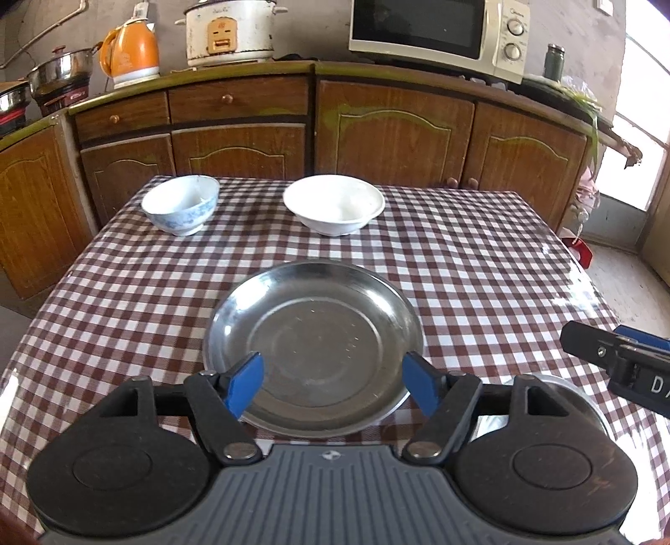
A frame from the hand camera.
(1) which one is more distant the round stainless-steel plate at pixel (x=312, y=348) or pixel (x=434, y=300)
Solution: Pixel (x=434, y=300), it's more distant.
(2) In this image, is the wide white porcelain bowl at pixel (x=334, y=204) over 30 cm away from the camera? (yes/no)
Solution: yes
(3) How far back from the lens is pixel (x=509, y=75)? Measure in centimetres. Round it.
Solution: It's roughly 58 cm from the lens.
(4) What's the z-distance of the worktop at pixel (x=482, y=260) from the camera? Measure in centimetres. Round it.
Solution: 45 cm from the camera.
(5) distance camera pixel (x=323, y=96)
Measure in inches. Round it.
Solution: Somewhere near 24 in.
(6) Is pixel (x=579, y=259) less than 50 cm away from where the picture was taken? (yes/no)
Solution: no
